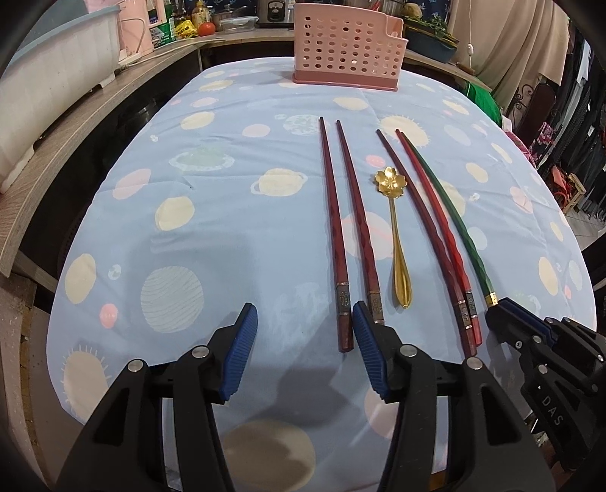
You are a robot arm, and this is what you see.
Operator: Depth of point (259, 207) minus depth of point (229, 290)?
Robot: ~3.4 centimeters
Operator: Determine whether point (481, 305) is positioned at a distance of less than 30 centimeters from the camera.
Robot: Yes
Operator: If you measured straight from point (229, 290) to point (481, 305) with a ruler, what would you get?
Robot: ~17.6 centimeters
Operator: distance from camera to point (499, 304)?
Robot: ~11.7 centimeters
Operator: Pick the nearer of point (387, 329) and point (377, 311).
Robot: Point (387, 329)
Operator: Estimate the camera's range to point (322, 402).
Robot: ~10.3 centimeters
Operator: Estimate how far point (322, 402) lies from point (259, 207) in the physical scene.
Robot: ~13.5 centimeters
